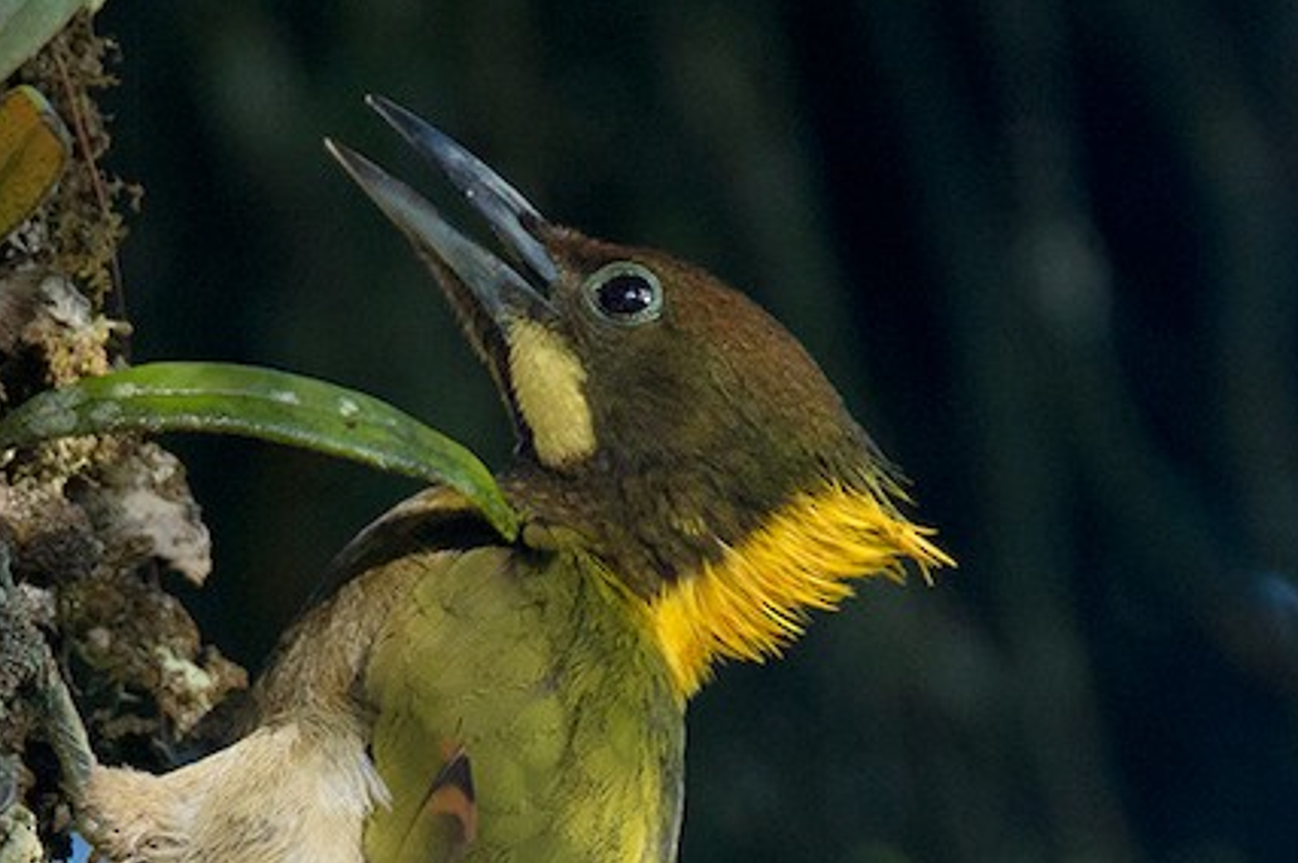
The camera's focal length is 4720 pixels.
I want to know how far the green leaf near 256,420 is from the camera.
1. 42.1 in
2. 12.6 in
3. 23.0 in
3

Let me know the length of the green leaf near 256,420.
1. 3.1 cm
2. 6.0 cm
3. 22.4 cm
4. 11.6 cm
2

